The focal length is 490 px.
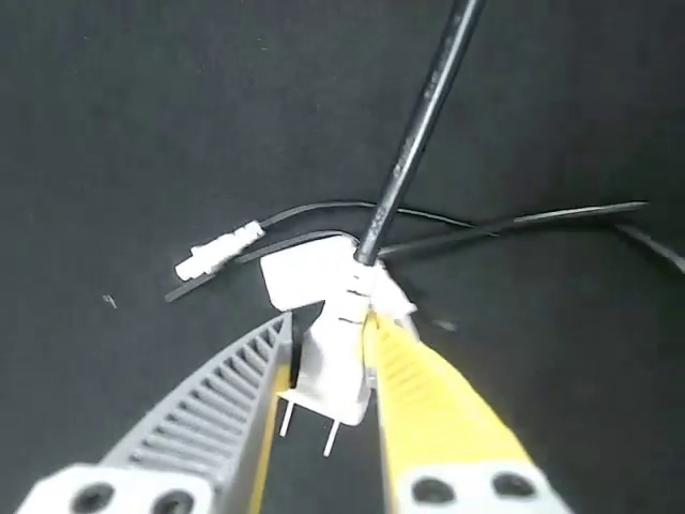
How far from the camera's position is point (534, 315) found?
25.3 centimetres

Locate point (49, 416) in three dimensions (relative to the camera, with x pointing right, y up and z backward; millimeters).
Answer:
(-187, -109, -324)

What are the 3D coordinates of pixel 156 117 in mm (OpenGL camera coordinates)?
(-107, 82, -299)

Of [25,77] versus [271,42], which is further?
[25,77]

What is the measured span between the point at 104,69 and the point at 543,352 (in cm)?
30.6

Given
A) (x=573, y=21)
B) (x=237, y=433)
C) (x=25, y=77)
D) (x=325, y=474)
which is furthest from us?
(x=25, y=77)

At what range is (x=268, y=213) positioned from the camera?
0.28m

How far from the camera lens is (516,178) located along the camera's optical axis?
0.832 ft

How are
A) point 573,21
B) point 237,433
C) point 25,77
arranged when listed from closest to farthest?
point 237,433 < point 573,21 < point 25,77

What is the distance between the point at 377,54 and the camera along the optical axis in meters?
0.27

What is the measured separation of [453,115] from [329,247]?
0.318ft

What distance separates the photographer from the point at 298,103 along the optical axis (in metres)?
0.28

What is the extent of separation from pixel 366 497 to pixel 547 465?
0.10 meters

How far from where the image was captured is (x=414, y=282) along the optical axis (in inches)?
10.48

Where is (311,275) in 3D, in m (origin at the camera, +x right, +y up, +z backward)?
(-0.010, -0.013, -0.260)

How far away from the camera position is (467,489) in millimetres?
73

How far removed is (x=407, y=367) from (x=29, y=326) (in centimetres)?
31.2

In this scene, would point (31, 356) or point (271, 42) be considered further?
point (31, 356)

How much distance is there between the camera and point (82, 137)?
311 millimetres

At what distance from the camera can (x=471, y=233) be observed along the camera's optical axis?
256 millimetres

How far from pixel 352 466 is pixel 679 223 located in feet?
0.69

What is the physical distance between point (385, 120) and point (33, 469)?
325 mm

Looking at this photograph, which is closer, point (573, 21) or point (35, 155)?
point (573, 21)
